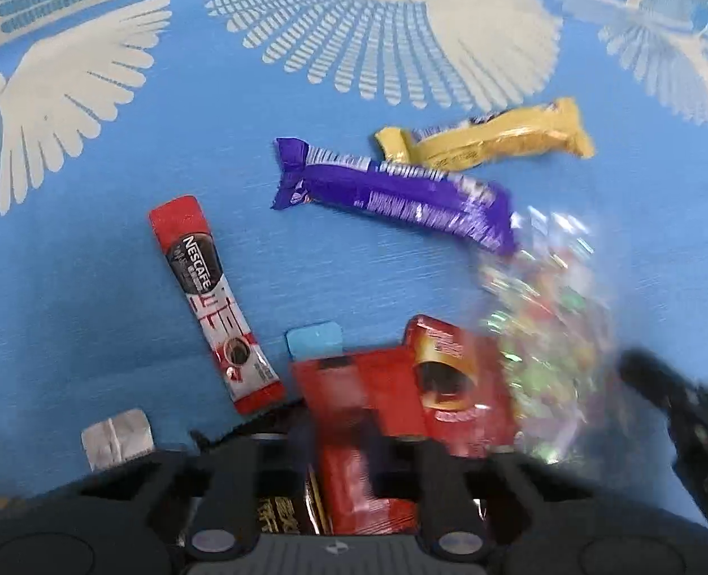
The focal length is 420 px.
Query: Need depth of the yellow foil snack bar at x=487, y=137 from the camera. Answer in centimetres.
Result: 19.7 cm.
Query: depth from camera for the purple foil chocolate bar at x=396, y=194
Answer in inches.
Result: 7.4 in.
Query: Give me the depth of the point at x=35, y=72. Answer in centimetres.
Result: 19.7 cm.
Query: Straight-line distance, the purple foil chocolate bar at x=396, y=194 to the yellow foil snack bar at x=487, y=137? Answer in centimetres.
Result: 5.9 cm.
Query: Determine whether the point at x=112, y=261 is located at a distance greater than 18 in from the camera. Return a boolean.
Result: False
